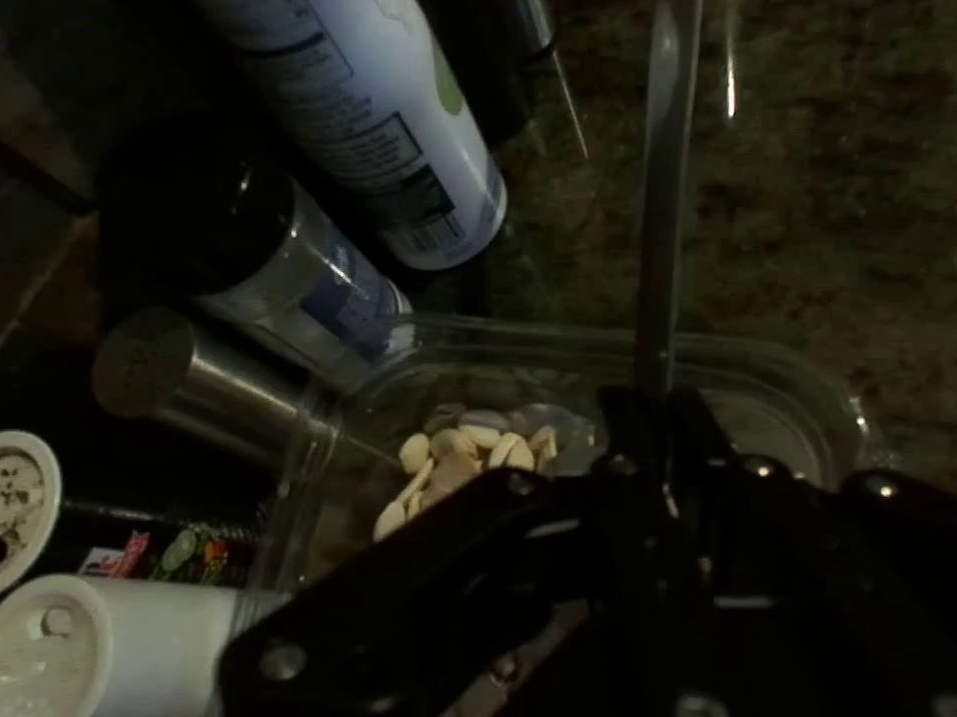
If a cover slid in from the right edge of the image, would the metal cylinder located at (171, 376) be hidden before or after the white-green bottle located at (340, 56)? After
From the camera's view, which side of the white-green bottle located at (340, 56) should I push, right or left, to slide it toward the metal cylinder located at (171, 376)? Right
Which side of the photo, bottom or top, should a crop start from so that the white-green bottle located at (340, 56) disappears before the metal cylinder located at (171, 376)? Top
